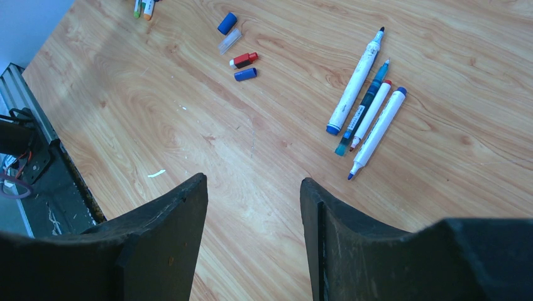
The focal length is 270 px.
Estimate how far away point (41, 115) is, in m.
0.577
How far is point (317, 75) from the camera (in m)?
0.335
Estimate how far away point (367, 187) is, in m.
0.277
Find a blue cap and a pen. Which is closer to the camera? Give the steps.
Blue cap: at (230, 20), depth ≈ 40.5 cm
Pen: at (396, 98), depth ≈ 27.8 cm
Depths: 27.8 < 40.5
Answer: pen
